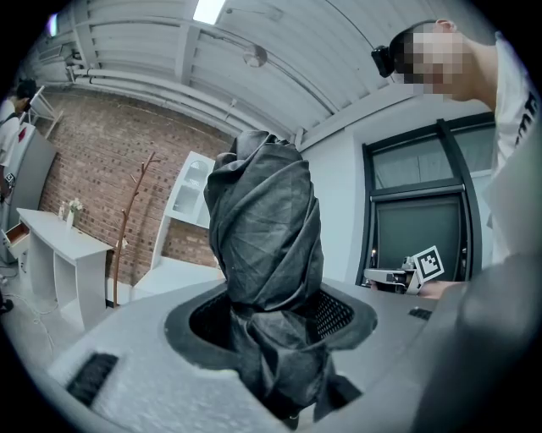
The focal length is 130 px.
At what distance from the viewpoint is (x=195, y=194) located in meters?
1.073

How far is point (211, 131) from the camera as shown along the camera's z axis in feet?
4.787

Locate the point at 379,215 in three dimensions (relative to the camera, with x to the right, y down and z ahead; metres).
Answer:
(1.072, -0.009, 1.038)

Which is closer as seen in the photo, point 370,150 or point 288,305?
point 288,305

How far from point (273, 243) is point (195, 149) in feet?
5.882

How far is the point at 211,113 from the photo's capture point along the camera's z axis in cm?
121.2

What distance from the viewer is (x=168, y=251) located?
3.779ft

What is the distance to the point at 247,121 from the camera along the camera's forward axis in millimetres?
1280

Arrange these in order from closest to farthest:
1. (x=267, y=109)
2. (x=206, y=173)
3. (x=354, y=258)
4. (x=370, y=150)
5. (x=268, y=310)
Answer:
1. (x=268, y=310)
2. (x=354, y=258)
3. (x=206, y=173)
4. (x=370, y=150)
5. (x=267, y=109)

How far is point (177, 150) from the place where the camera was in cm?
123.6

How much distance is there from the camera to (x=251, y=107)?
4.811ft

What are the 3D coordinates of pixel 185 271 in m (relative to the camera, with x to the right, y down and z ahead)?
(-0.888, 0.573, 1.132)

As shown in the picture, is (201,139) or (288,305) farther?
(201,139)

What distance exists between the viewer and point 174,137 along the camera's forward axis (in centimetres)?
120.4

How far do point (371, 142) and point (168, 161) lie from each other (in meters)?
2.431

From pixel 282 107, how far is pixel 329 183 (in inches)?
46.82

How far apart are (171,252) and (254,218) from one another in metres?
1.576
